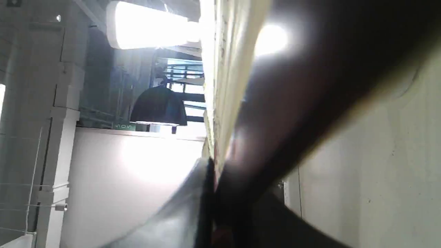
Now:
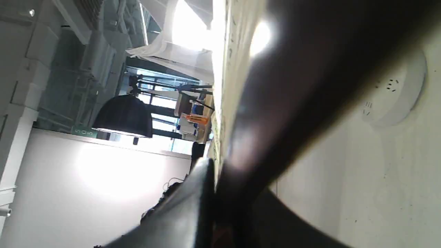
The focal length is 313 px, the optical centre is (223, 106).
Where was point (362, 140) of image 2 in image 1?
[370, 115]
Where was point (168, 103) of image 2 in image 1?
[200, 89]
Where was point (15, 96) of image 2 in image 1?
[57, 99]
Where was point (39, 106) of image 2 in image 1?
[79, 106]
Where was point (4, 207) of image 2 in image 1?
[61, 203]
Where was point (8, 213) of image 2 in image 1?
[65, 208]
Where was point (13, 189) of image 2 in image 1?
[67, 185]
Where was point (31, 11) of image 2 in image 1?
[58, 17]
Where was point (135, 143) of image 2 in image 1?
[173, 132]
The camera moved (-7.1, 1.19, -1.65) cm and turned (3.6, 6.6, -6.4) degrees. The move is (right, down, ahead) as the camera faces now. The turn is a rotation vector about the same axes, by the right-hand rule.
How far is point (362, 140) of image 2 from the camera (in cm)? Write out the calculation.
Match in image 1: (370, 115)
Lens distortion: small
Without the rotation = (370, 115) rotated by (-3.6, -6.6, 6.4) degrees = (326, 148)
Parallax in x = 326 - 362 = -36 px
Pixels from centre = 326 - 223 = 103 px
Depth = (focal length * move right - pixels from centre * move ahead) / parallax = (313 * (-7.1) - 103 * (-1.65)) / (-36) = (-2222.3 - (-169.95)) / (-36) = -2052.35 / (-36) = 57.0 cm
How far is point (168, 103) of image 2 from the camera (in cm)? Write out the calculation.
Match in image 1: (200, 89)
Lens distortion: small
Without the rotation = (200, 89) rotated by (-3.6, -6.6, 6.4) degrees = (164, 104)
Parallax in x = 164 - 168 = -4 px, too small to triangulate
Depth by eye: about 436.5 cm
